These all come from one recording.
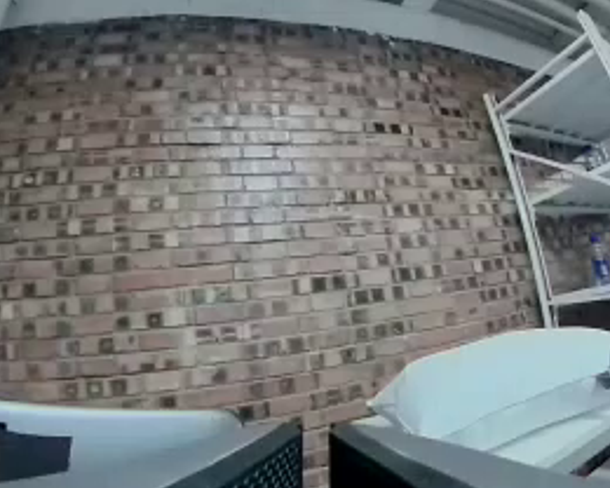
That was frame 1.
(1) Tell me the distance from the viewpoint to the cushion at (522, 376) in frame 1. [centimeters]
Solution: 63 cm.
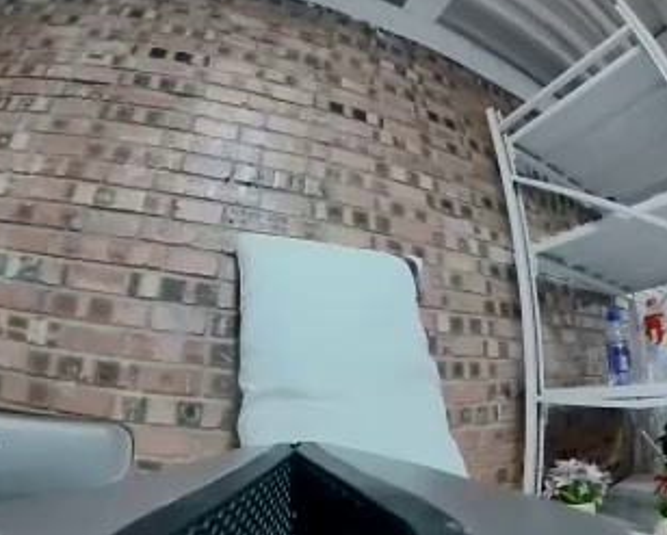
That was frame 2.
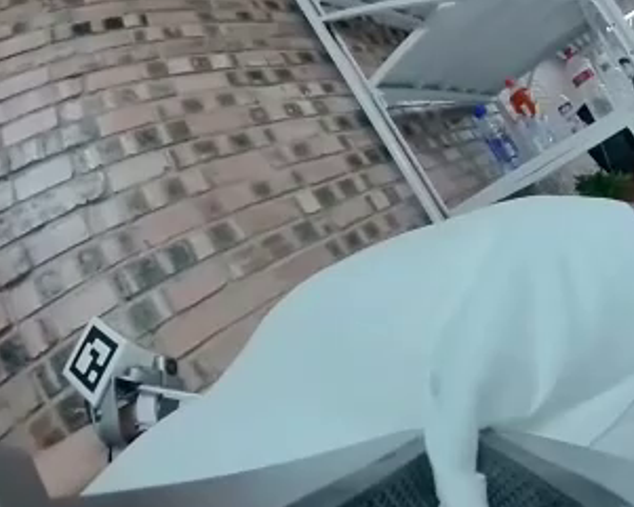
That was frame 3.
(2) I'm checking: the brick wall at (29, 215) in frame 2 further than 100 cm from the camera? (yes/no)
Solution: No.
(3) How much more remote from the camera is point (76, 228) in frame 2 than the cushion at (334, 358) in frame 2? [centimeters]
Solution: 8 cm.
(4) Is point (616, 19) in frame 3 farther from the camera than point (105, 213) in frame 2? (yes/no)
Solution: No.
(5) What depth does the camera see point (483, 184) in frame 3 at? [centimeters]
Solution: 108 cm.
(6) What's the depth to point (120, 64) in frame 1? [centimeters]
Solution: 118 cm.
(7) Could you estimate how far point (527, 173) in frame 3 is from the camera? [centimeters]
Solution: 57 cm.
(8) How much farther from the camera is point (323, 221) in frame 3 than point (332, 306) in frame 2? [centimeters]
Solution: 21 cm.
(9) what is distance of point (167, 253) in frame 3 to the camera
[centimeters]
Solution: 59 cm.
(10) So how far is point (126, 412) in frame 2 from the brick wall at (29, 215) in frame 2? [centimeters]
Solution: 47 cm.
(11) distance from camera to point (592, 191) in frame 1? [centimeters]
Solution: 125 cm.
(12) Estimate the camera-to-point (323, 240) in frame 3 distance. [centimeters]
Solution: 71 cm.
